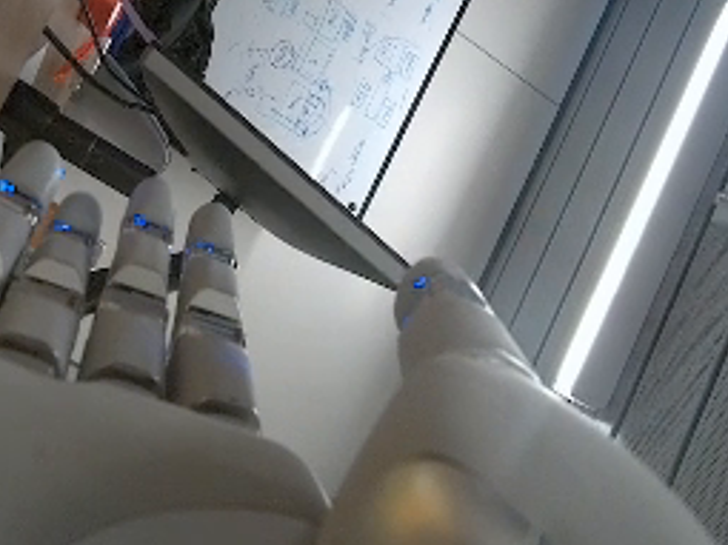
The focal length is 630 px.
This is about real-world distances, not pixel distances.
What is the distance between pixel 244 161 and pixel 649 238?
164.0 cm

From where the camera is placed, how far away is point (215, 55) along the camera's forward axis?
1.910 m

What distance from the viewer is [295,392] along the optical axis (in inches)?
98.68

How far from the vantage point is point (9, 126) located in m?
0.535

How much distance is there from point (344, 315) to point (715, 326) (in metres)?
1.207

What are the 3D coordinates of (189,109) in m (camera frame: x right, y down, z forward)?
(-0.176, -0.151, 0.604)

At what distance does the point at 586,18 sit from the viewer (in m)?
2.792

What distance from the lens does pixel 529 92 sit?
107.64 inches

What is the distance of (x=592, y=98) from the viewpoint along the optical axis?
2.664 meters

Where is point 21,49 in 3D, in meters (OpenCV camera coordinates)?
(-0.271, -0.163, 0.451)

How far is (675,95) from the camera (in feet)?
7.591

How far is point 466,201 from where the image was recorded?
2678 millimetres

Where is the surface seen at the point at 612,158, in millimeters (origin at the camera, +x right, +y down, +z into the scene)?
(848, -383, 2428)

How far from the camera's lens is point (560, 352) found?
2.214 meters

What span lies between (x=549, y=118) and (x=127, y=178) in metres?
2.468

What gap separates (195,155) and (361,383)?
78.61 inches
